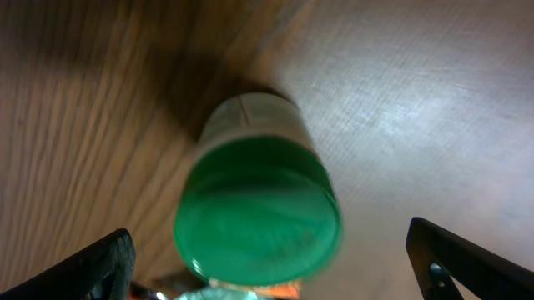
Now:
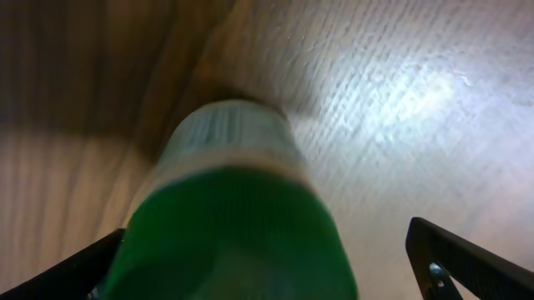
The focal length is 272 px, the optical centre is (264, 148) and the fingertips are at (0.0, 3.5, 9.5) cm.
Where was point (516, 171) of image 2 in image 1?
[496, 173]
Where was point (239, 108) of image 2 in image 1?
[274, 100]
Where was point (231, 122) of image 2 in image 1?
[271, 108]
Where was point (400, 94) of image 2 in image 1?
[410, 97]
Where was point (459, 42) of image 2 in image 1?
[458, 61]
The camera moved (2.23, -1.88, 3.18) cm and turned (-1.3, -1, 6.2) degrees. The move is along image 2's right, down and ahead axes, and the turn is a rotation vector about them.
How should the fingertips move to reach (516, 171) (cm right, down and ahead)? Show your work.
Match in image 1: (496, 173)
Lens distortion: small
With the camera's turn undone = (496, 173) rotated by (1.3, 1, -6.2) degrees = (505, 141)
Parallax in y = 141 - 171 = -30 px
Pixels from centre = 141 - 148 = -7 px
Depth = (focal length · move down - pixels from centre · move ahead) / parallax = (272 · (-1.88) - (-7) · 3.18) / (-30) = (-511.36 - (-22.26)) / (-30) = -489.1 / (-30) = 16.3 cm
Right of the camera ≈ 15.3 cm
Down from the camera ≈ 1.4 cm
From the fingertips = (right, down, depth) - fingertips = (15.3, 1.4, 16.3) - (0.0, 3.5, 9.5) = (15.3, -2.1, 6.8) cm
Between the fingers? no
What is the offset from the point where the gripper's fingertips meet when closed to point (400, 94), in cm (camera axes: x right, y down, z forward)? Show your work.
Match in image 1: (410, 97)
Lens distortion: small
With the camera's turn undone = (410, 97) rotated by (1.3, 1, -6.2) degrees = (410, 74)
Parallax in y = 74 - 94 = -20 px
Pixels from centre = 74 - 148 = -74 px
Depth = (focal length · move down - pixels from centre · move ahead) / parallax = (272 · (-1.88) - (-74) · 3.18) / (-20) = (-511.36 - (-235.32)) / (-20) = -276.04 / (-20) = 13.8 cm
Right of the camera = (x - centre x) · depth / focal length = (400 - 264) · 13.8 / 272 = 6.9 cm
Down from the camera = (y - centre y) · depth / focal length = (94 - 148) · 13.8 / 272 = -2.7 cm
From the fingertips = (right, down, depth) - fingertips = (6.9, -2.7, 13.8) - (0.0, 3.5, 9.5) = (6.9, -6.2, 4.3) cm
Between the fingers? no
